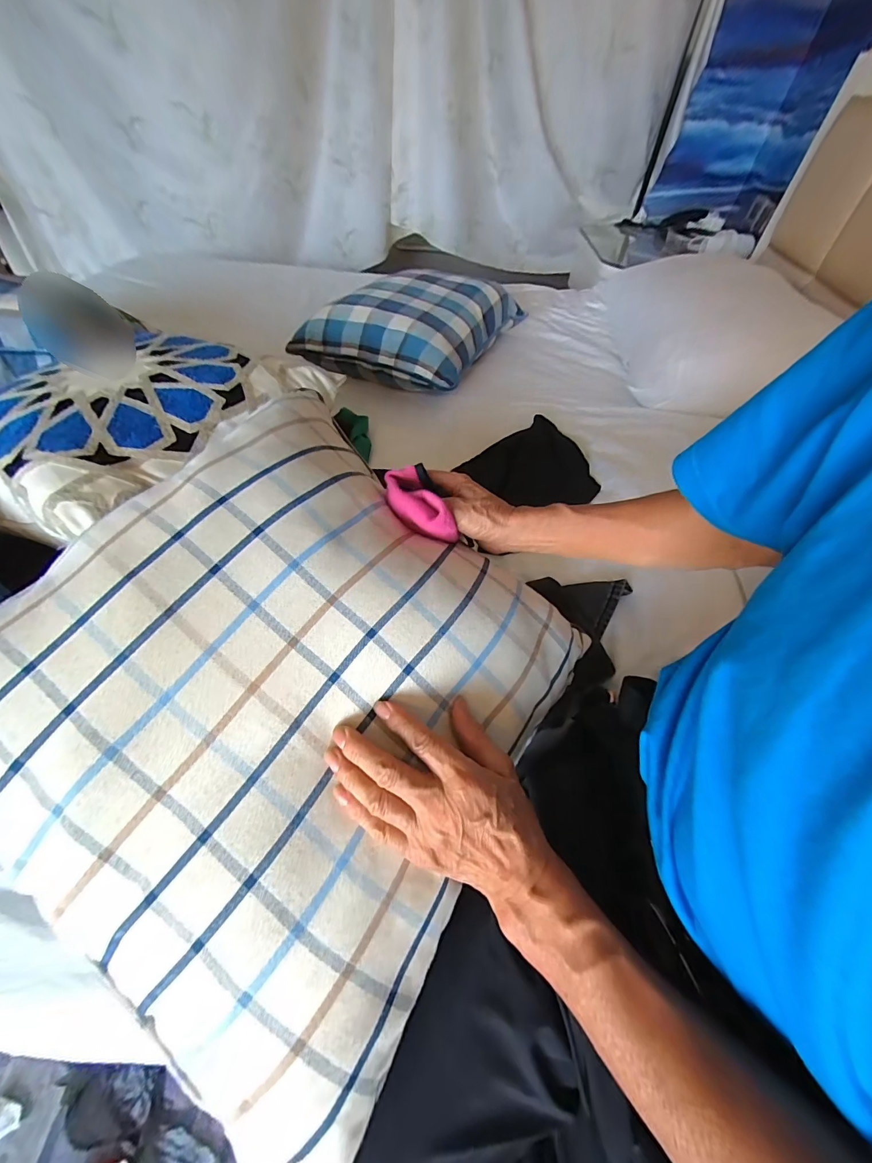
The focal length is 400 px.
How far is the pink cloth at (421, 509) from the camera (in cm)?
39.4
